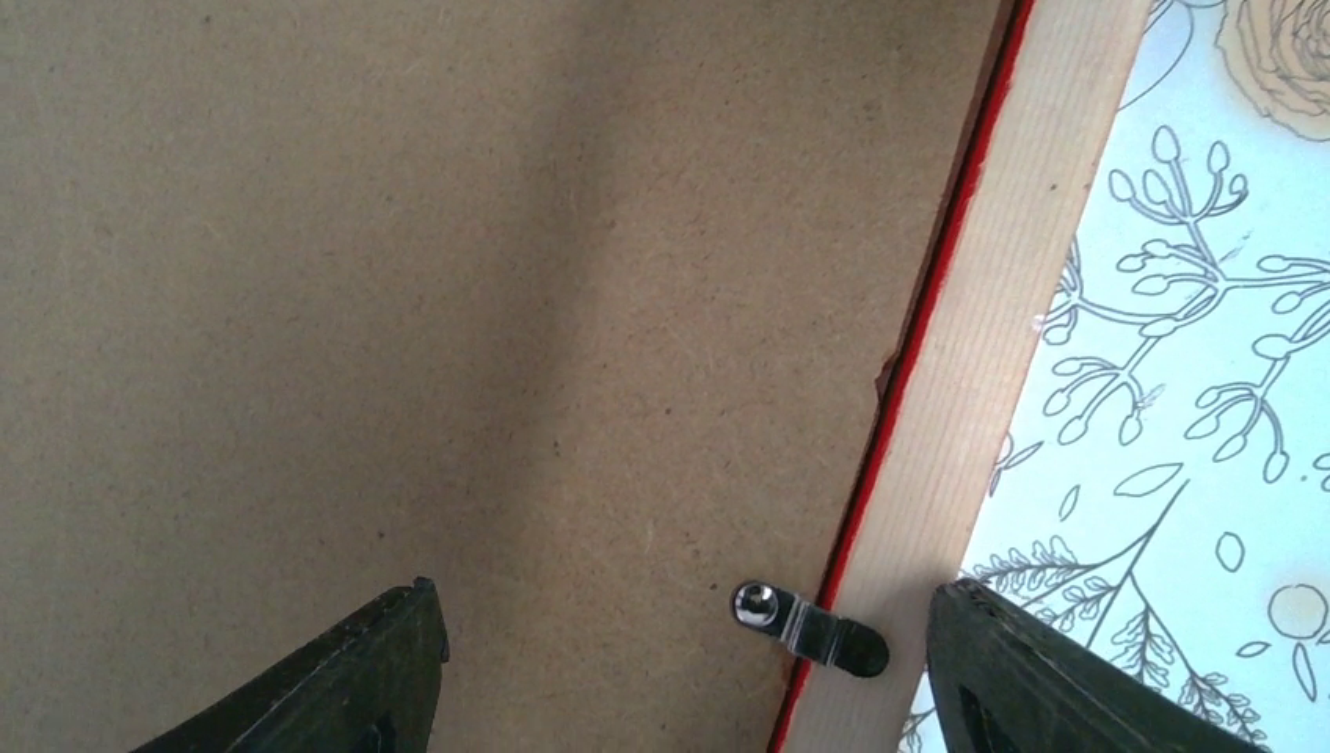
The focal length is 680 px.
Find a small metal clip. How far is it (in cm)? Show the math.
Position in the image: (824, 639)
Endpoints: (732, 596), (887, 665)
Size in the image = √((887 − 732)² + (665 − 596)²) = 170 px
Actual size ≈ 2.7 cm
Distance = focal length × actual size / size in the image = 680 × 2.7 / 170 = 10.8 cm
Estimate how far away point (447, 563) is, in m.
0.124
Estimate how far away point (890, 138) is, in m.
0.118
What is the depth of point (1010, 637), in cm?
7.1
